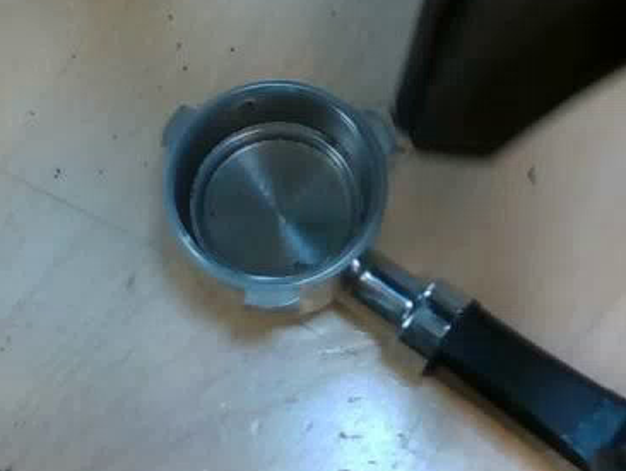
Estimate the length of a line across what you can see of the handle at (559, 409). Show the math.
Actual span ≈ 2.1 cm
Edges: (540, 440), (581, 374)
Span in the image = √((581 − 540)² + (440 − 374)²) = 78 px
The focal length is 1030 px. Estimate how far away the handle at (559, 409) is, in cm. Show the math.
Depth = focal length × actual span ÷ span in the image = 1030 × 2.1 ÷ 78 = 27.7 cm
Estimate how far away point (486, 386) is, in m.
0.279
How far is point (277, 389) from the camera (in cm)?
29.7
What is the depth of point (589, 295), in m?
0.307
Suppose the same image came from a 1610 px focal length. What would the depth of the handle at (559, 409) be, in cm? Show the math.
Depth = focal length × actual span ÷ span in the image = 1610 × 2.1 ÷ 78 = 43.3 cm
